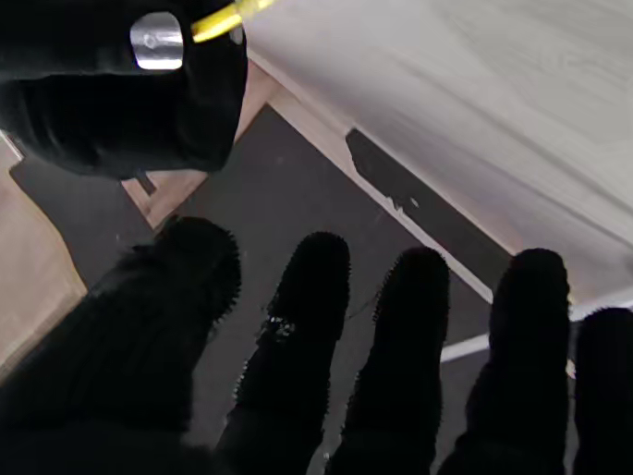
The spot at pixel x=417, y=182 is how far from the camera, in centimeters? Close to 65.9 cm.
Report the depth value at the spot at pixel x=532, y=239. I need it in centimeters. It's 50.1 cm away.
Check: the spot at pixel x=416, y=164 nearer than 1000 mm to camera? yes
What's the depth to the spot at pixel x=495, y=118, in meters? Depth: 0.325 m.
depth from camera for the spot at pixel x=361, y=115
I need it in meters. 0.585 m from the camera.
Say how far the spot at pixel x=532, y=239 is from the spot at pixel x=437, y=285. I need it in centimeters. They're about 41.1 cm apart.
